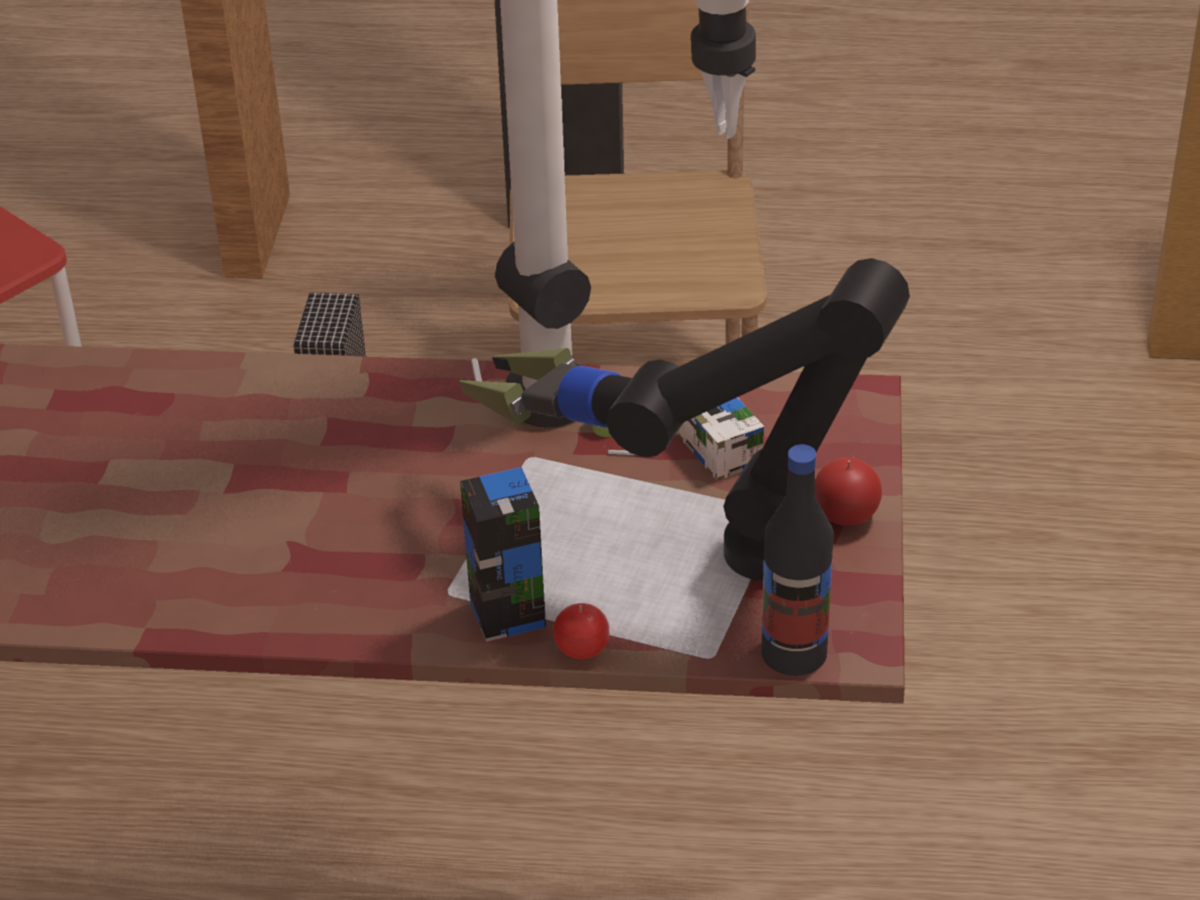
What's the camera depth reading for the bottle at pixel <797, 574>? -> 2.59 meters
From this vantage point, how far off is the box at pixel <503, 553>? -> 2.67 meters
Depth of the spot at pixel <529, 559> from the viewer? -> 2.69 meters
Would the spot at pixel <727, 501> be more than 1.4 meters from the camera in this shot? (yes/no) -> yes
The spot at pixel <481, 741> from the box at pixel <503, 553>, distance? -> 1.26 meters
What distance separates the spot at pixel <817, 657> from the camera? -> 2.69 meters
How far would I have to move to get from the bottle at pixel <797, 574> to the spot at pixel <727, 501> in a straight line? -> 0.20 meters
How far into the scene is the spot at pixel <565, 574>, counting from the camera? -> 2.83 meters
